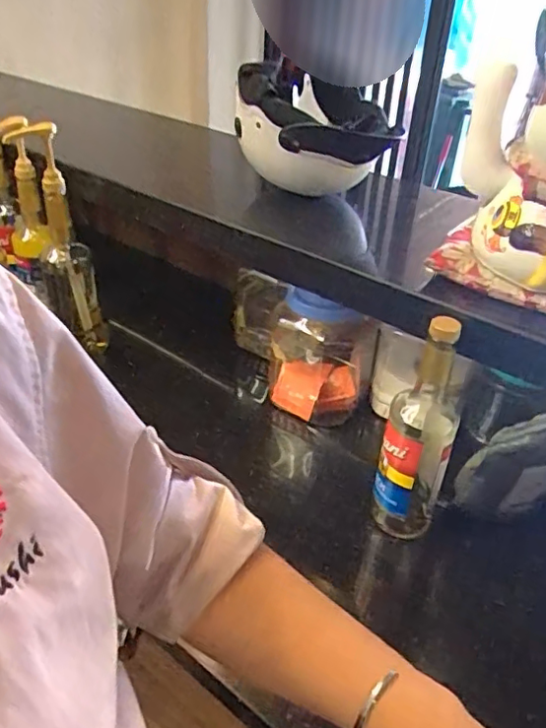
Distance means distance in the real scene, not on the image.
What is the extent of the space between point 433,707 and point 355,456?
0.55 meters

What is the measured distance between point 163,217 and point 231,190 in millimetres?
564

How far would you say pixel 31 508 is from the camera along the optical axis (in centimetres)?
21.1

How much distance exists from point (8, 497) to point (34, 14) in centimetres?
176.6

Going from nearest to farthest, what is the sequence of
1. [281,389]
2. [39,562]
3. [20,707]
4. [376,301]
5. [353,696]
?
[20,707] → [39,562] → [353,696] → [376,301] → [281,389]

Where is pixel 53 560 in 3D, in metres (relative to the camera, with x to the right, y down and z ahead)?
(-0.079, 0.071, 0.213)

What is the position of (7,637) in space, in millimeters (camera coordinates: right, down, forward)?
(-85, 88, 190)

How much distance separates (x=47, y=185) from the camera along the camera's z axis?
2.714ft

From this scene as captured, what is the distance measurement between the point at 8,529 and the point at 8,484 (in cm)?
1.5

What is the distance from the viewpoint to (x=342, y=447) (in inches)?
35.58

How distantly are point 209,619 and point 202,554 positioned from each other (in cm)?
4.1

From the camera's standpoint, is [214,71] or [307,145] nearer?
[307,145]

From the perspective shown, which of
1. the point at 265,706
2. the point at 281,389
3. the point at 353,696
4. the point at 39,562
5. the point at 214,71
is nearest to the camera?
the point at 39,562

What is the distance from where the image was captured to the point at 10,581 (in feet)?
0.65

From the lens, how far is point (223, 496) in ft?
1.35

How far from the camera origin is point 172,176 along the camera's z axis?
141.7 centimetres

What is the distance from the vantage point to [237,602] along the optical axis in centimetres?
38.0

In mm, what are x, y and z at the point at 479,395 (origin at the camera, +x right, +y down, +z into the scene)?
(303, 46, 853)

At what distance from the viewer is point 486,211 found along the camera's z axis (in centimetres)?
62.6

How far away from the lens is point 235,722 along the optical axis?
22.43 inches

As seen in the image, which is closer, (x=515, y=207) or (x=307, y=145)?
(x=515, y=207)

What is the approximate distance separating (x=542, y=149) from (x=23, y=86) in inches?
52.87
